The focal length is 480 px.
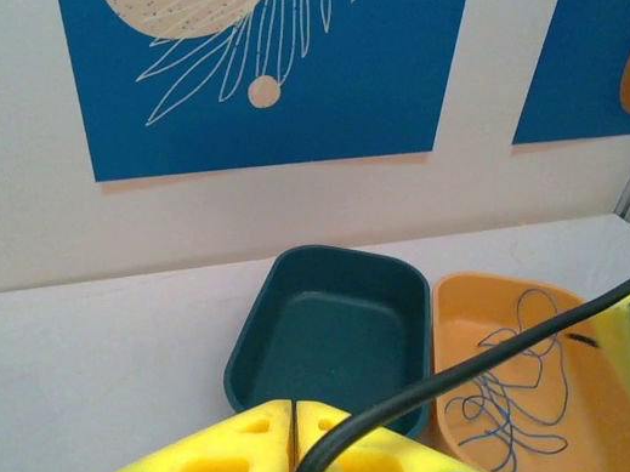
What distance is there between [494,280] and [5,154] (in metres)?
0.520

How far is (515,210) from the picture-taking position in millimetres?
747

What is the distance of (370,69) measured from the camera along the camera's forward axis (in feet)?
1.788

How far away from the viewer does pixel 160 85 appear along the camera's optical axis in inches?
18.75

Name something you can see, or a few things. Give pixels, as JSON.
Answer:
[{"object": "black cable", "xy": [466, 371]}]

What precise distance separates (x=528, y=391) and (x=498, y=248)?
25.9 centimetres

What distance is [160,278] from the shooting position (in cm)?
57.5

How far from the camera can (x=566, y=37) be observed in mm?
608

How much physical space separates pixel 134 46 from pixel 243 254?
0.279 m

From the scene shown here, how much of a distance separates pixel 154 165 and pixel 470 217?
45.8cm

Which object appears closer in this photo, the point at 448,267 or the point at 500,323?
the point at 500,323

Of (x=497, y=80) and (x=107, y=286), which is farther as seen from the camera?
(x=497, y=80)

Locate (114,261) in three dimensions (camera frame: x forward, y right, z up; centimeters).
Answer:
(56.3, -24.3, -3.1)

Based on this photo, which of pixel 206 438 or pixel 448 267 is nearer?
pixel 206 438

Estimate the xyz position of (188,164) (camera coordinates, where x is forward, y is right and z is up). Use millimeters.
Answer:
(531, -142, 80)

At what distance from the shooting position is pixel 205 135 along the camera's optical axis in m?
0.520

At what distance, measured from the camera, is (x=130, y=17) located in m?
0.435

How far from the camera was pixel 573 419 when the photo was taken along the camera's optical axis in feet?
1.457
